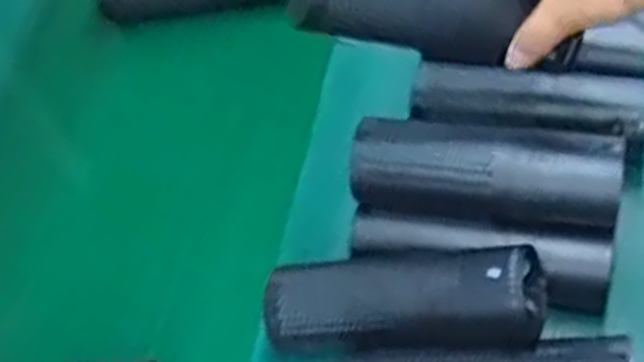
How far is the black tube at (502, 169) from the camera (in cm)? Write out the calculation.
Endpoints: (350, 159), (623, 190)
True size ≈ 16.6 cm
Apparent size = sqrt((623 - 350)^2 + (190 - 159)^2) = 275 px
Focal length ≈ 1030 px
Distance = focal length * true size / apparent size = 1030 * 16.6 / 275 = 62.2 cm
